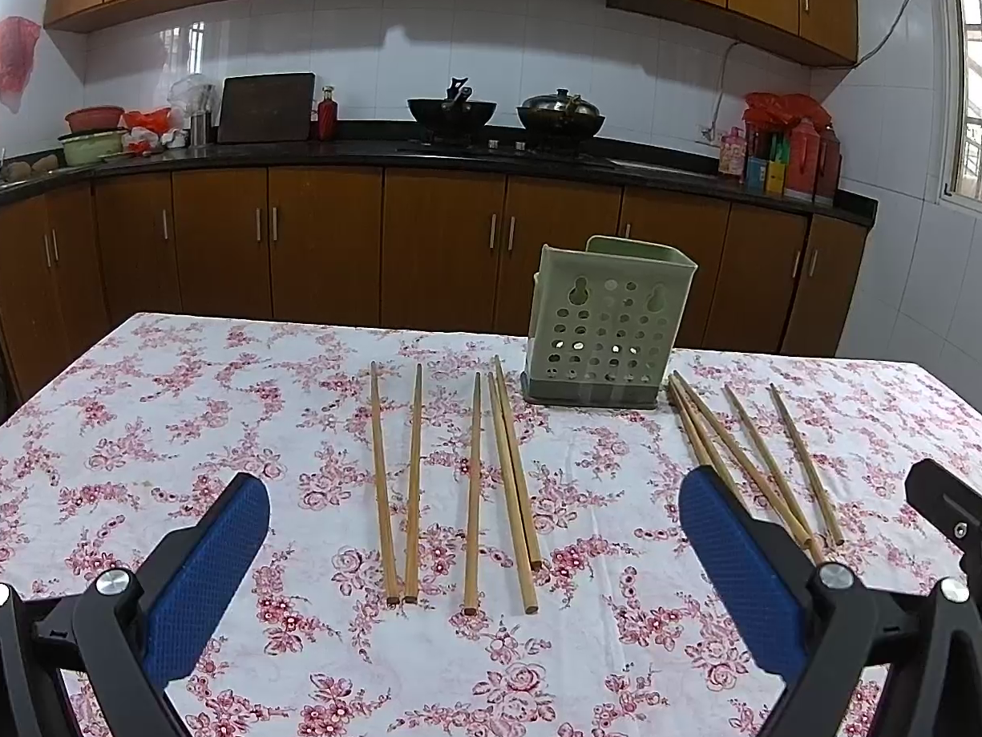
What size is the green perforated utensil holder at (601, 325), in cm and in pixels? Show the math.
Real span ≈ 15.8 cm
Edge pixels: (593, 406), (621, 238)
Span in pixels = sqrt((621 - 593)^2 + (406 - 238)^2) = 170 px
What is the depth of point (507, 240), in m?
1.560
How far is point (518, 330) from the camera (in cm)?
169.1
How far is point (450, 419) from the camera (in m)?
0.409
